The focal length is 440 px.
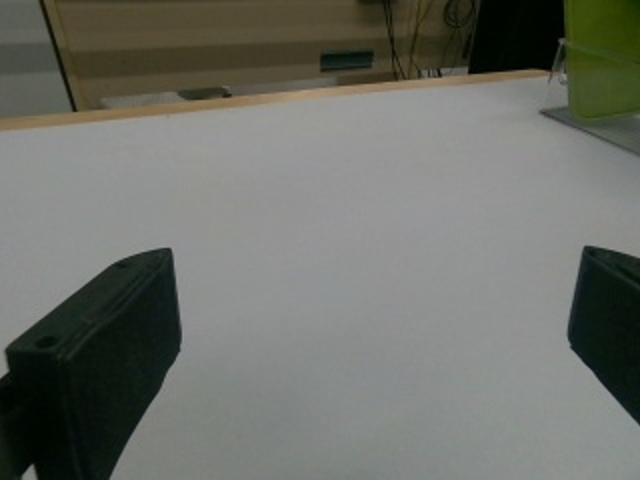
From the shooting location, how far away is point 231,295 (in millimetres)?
216

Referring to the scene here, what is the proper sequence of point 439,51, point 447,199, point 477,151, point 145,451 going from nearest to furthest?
1. point 145,451
2. point 447,199
3. point 477,151
4. point 439,51

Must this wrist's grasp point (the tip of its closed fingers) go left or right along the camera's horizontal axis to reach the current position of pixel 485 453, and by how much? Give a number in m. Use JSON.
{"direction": "right", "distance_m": 0.048}

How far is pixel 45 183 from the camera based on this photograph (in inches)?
11.83

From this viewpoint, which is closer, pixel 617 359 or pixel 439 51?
pixel 617 359

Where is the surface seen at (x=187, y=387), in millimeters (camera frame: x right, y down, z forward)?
(-53, 58, 173)

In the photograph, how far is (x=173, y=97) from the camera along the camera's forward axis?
1409 mm

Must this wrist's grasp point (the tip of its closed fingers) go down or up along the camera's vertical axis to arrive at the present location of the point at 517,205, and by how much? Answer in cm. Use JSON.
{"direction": "up", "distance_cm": 3.2}

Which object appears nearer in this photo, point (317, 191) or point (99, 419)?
point (99, 419)

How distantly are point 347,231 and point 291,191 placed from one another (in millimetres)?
61

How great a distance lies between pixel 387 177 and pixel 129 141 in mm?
215

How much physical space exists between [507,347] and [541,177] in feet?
0.631

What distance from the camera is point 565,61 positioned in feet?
1.376

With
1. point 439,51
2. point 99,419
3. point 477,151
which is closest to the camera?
point 99,419

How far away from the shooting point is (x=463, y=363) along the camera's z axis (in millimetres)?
186

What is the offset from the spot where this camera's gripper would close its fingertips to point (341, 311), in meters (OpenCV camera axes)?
(-0.001, 0.027, 0.097)

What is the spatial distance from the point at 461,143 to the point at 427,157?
1.91 inches

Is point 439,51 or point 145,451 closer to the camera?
point 145,451

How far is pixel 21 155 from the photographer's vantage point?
1.098 feet

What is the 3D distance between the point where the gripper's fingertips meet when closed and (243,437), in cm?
8.6

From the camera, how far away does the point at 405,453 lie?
0.502 ft

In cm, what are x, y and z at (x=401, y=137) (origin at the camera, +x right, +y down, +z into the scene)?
(7.3, -9.3, 39.0)

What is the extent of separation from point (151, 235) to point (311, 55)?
141.6cm

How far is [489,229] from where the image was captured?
273 mm

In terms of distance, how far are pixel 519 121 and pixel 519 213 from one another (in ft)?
0.632

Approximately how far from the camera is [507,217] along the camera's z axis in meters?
0.285

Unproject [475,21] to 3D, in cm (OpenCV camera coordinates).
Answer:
(60.8, -86.0, 168.3)
